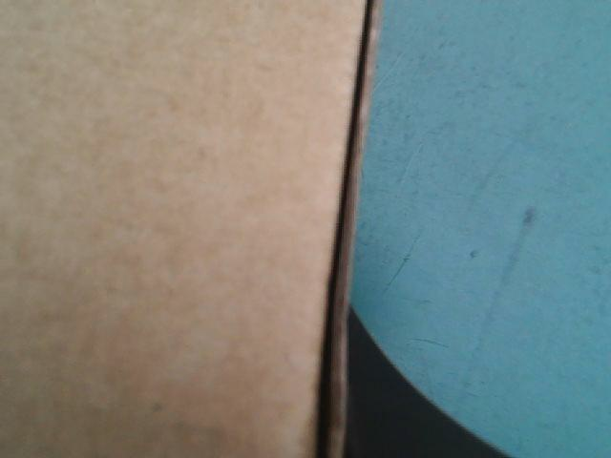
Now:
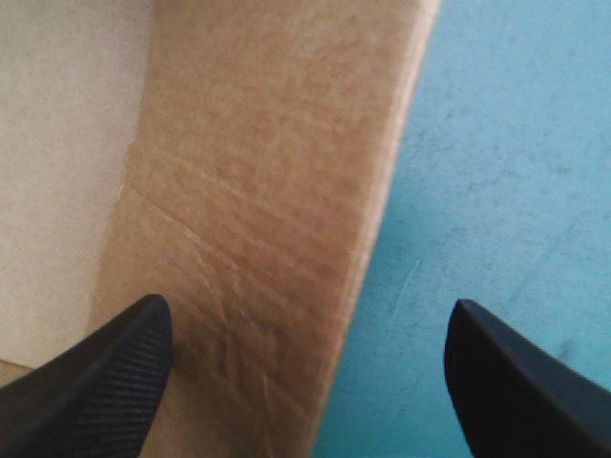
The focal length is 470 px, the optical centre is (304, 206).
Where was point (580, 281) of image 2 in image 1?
[537, 163]
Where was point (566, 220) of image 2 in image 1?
[524, 120]
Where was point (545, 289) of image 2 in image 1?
[512, 169]
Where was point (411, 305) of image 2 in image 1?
[414, 178]
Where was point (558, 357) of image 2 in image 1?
[524, 221]
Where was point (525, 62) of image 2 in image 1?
[492, 14]
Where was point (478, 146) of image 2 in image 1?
[462, 66]
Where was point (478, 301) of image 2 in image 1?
[463, 175]
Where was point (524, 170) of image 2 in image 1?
[494, 84]
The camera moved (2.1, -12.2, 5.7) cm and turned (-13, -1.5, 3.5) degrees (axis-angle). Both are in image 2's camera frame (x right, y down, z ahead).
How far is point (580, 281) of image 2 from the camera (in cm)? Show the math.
In image 1: (537, 163)
Lens distortion: small
Corrected for the turn = (537, 163) rotated by (13, 1.5, -3.5) degrees = (559, 34)
Shift in y = 34 - 281 = -247 px
Pixels from centre = 34 - 206 = -172 px
Depth = (focal length * move down - pixels from centre * move ahead) / shift = (470 * (-12.2) - (-172) * 5.7) / (-247) = (-5734 - (-980.4)) / (-247) = -4753.6 / (-247) = 19.2 cm
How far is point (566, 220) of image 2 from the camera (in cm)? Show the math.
In image 1: (524, 120)
Lens distortion: small
Corrected for the turn = (524, 120) rotated by (13, 1.5, -3.5) degrees = (547, -14)
Shift in y = -14 - 220 = -234 px
Pixels from centre = -14 - 206 = -220 px
Depth = (focal length * move down - pixels from centre * move ahead) / shift = (470 * (-12.2) - (-220) * 5.7) / (-234) = (-5734 - (-1254)) / (-234) = -4480 / (-234) = 19.1 cm
